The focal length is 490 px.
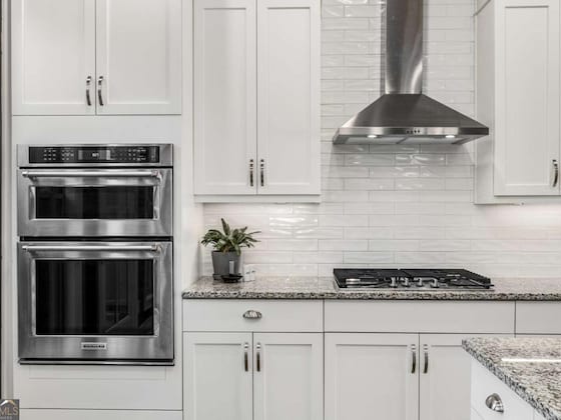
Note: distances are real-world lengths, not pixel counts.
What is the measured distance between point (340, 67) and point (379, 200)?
2.81 ft

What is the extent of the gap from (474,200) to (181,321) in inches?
73.8

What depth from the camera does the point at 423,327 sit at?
2.40 metres

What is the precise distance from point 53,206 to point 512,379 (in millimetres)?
2124

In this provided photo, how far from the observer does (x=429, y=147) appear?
299cm

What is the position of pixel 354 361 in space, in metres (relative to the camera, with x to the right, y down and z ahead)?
(0.37, 0.75, 2.42)

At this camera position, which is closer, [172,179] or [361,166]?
[172,179]

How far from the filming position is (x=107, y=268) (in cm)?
237

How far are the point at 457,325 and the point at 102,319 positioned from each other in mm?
1736

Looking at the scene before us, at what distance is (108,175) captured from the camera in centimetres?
236

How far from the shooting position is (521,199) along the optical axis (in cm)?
271

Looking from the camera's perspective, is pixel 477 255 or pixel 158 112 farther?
pixel 477 255

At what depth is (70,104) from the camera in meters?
2.44

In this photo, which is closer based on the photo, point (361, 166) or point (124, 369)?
point (124, 369)

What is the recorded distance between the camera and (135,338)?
2.38 metres

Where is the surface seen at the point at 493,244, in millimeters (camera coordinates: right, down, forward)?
(1312, 213, 3010)

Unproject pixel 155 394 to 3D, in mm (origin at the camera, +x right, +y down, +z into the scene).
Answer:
(-618, 915, 2408)

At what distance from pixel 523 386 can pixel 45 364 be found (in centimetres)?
220

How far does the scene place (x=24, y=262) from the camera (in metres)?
2.38

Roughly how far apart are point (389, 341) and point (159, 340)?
1.13 meters

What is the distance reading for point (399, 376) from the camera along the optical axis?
241cm
